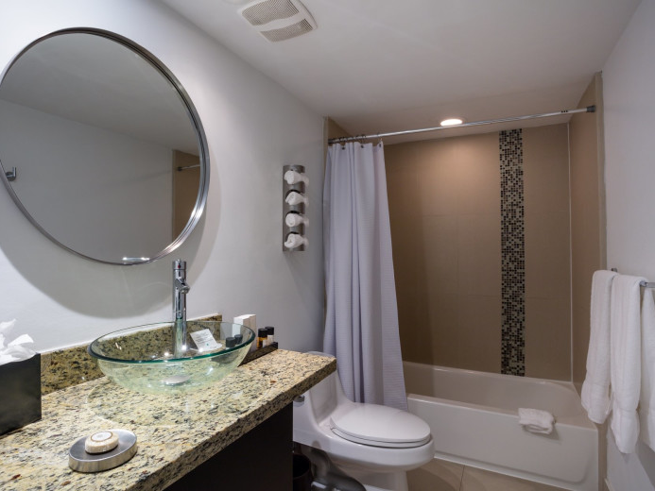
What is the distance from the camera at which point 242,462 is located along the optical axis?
109 centimetres

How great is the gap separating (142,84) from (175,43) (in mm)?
254

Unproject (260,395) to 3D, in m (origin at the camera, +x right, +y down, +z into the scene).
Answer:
(-0.19, 0.41, 1.07)

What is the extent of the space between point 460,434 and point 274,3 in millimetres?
2597

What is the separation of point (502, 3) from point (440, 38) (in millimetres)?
292

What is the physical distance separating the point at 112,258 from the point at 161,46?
82cm

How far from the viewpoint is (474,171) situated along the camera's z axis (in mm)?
3317

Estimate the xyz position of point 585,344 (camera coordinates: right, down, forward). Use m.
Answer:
(1.68, 0.65, 2.64)

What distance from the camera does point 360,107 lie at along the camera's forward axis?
2.63 metres

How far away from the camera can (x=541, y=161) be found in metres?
3.16

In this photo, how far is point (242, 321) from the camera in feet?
5.28

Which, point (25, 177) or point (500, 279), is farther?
point (500, 279)

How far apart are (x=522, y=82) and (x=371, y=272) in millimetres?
1414

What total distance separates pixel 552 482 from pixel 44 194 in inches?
114

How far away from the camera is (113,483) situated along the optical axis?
64 cm

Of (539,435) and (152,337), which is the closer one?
(152,337)

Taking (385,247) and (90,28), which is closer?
(90,28)

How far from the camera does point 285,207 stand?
7.30ft

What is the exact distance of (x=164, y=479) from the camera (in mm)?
695

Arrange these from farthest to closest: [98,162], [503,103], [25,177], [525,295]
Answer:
[525,295], [503,103], [98,162], [25,177]

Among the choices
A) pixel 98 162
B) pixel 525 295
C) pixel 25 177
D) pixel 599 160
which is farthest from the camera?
pixel 525 295

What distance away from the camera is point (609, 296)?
1.80 meters

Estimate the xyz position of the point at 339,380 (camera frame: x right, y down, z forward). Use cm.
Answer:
(7, 85, 245)
